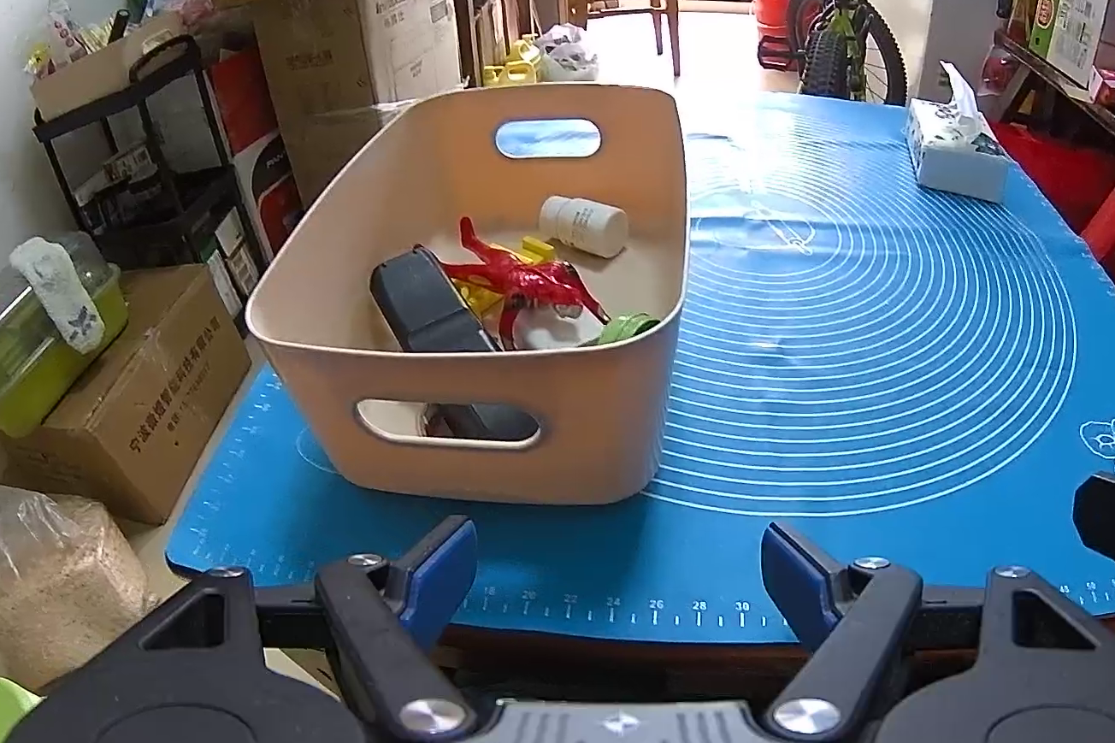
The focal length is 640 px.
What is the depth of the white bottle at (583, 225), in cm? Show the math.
True size ≈ 7.1 cm
Endpoints: (539, 213), (628, 238)
Size in pixels = √((628 − 539)² + (238 − 213)²) = 92 px
Distance = focal length × true size ÷ size in pixels = 640 × 7.1 ÷ 92 = 49.4 cm
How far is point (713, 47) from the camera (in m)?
2.424
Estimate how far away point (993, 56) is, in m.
1.261
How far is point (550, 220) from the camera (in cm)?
47.1
